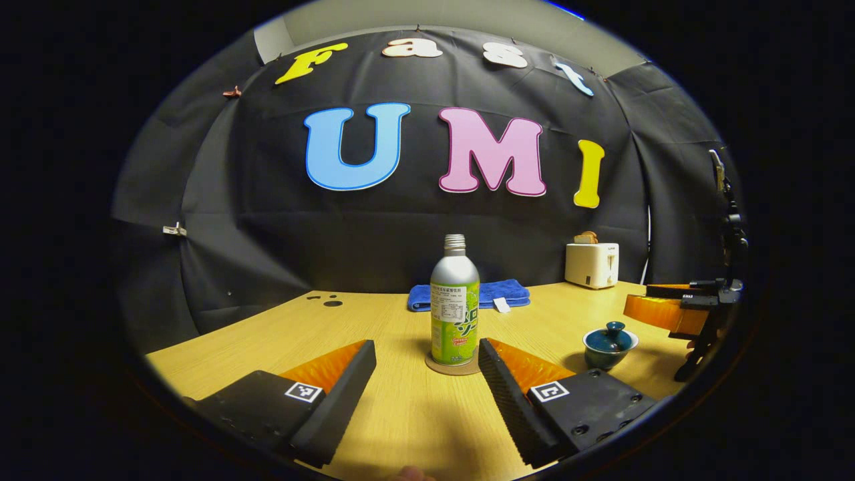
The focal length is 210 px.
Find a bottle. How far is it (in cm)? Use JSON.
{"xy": [455, 281], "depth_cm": 25.1}
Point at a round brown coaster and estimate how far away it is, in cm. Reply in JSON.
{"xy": [464, 369], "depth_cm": 24.4}
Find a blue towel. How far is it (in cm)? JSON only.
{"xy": [505, 289], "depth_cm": 59.5}
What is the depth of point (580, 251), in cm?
63.7
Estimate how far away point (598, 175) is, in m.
0.631
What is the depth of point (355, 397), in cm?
8.3
